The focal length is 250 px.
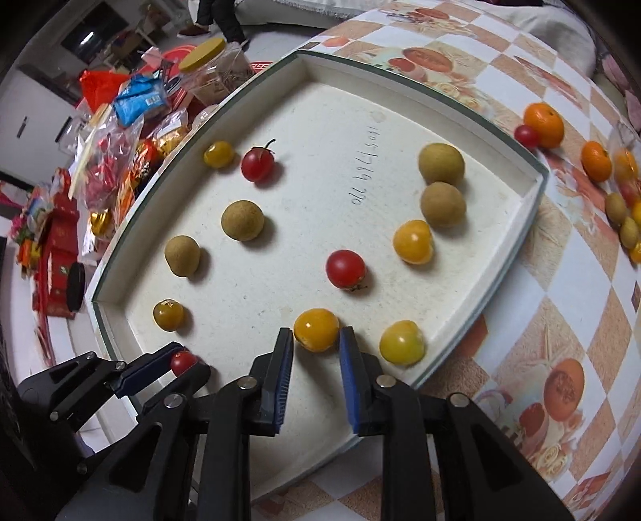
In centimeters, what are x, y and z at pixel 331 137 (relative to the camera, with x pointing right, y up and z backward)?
(1.2, 9.5, -15.3)

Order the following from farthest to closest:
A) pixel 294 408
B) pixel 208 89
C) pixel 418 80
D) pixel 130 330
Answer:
1. pixel 208 89
2. pixel 130 330
3. pixel 418 80
4. pixel 294 408

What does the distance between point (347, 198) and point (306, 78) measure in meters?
0.138

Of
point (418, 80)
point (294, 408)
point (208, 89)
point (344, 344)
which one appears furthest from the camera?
point (208, 89)

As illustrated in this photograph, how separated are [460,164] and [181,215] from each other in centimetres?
20.1

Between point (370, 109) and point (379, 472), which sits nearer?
point (379, 472)

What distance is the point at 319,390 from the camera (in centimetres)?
12.7

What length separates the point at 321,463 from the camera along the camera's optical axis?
9.2cm

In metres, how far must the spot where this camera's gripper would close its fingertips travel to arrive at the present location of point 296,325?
0.017

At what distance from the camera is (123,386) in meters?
0.103

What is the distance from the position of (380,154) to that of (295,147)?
6.0 cm

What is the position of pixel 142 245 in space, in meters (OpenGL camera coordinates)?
(-0.148, 0.024, -0.174)

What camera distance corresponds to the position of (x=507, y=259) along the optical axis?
0.087 meters

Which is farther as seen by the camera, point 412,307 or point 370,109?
point 370,109

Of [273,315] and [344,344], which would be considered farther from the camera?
[273,315]

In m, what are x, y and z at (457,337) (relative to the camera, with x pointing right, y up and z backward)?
(0.060, -0.027, -0.089)

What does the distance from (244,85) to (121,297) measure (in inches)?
8.61

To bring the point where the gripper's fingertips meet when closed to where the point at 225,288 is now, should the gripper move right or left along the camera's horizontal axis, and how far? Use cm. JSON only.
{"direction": "left", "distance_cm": 5.8}

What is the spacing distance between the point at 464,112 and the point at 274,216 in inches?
5.48

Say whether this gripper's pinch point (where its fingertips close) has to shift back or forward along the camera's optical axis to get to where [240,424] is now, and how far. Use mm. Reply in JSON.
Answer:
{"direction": "back", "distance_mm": 69}

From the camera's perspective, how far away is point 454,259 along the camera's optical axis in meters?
0.121

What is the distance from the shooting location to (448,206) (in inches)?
4.20

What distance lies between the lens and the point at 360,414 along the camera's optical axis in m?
0.068

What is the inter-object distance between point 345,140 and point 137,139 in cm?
47.6

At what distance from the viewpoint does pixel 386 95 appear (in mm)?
139

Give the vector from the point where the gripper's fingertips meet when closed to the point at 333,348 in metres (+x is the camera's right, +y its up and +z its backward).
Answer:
(0.009, -0.004, 0.000)

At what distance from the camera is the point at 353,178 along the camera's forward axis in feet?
0.469
